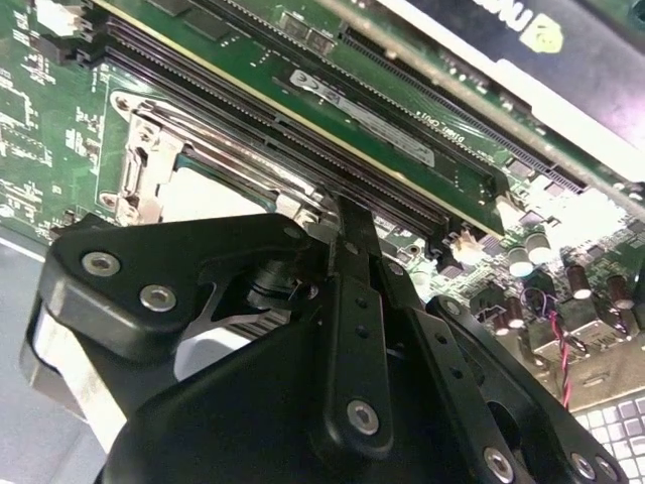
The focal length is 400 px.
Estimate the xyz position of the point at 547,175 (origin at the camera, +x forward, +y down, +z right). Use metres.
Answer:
(0.126, -0.020, 0.072)

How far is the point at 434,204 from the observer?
0.472ft

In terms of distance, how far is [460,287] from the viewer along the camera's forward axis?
178 mm

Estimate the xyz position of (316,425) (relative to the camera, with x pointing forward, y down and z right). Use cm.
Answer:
(6.1, 2.9, -0.1)

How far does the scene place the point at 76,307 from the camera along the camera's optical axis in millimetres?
66

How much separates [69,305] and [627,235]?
0.17 meters

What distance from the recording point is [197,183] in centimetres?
15.8

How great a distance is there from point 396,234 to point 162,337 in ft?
0.38

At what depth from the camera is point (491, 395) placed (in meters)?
0.10

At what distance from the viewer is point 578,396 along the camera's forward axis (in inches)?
6.31

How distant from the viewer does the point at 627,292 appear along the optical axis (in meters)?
0.15

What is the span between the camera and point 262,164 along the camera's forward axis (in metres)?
0.15

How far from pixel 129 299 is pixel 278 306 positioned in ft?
0.17

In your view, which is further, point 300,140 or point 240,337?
point 240,337

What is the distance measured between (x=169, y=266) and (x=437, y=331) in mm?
62

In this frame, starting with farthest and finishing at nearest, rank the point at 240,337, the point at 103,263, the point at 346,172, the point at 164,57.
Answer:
the point at 240,337
the point at 346,172
the point at 164,57
the point at 103,263

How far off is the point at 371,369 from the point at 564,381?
115mm

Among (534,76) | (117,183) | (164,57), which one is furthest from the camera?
(117,183)

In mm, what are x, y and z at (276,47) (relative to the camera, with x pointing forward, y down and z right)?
(118, -57, -13)

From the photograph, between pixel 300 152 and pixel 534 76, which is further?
pixel 300 152

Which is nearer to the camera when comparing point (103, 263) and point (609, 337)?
point (103, 263)

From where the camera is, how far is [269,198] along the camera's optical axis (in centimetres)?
15.9

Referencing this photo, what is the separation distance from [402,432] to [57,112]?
17.1 centimetres
